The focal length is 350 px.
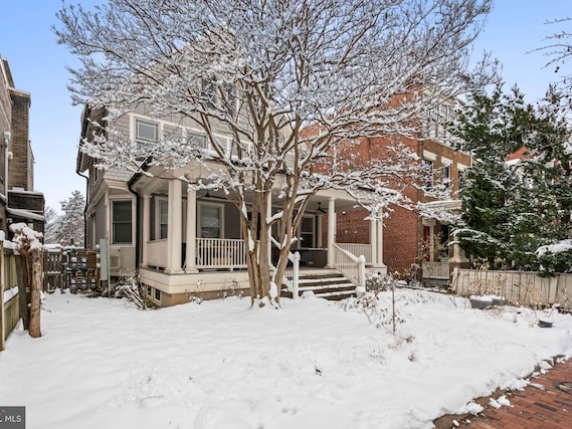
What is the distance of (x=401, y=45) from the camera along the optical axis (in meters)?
6.40

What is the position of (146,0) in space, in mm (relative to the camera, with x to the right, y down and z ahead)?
(-2438, -3730, 5992)

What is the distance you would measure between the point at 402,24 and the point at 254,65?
9.54 ft

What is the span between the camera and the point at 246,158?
644 cm

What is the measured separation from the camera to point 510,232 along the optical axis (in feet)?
34.1

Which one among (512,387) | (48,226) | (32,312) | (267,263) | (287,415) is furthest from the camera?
(48,226)

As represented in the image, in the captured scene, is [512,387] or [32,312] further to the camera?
[32,312]

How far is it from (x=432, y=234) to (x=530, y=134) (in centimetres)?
631

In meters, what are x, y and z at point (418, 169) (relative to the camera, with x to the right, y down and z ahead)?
(2.96, -1.01, 7.83)

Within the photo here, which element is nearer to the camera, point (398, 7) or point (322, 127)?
point (398, 7)

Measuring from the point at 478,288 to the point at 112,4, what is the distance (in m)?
11.0

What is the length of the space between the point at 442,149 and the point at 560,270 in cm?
876

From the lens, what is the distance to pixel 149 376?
11.9ft

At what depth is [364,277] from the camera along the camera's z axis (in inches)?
415

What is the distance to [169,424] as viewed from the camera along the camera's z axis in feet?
9.17

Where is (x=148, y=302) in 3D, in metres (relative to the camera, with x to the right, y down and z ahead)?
(-3.84, 2.46, 9.56)

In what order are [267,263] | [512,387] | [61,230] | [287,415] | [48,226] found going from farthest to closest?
[48,226] → [61,230] → [267,263] → [512,387] → [287,415]

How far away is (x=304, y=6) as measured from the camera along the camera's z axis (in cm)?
566

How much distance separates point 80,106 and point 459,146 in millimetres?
11819

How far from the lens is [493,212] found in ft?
36.6

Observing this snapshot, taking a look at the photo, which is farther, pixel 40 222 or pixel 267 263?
pixel 40 222

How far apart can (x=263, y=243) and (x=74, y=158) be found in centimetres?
1405

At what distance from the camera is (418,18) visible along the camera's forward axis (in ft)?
20.4
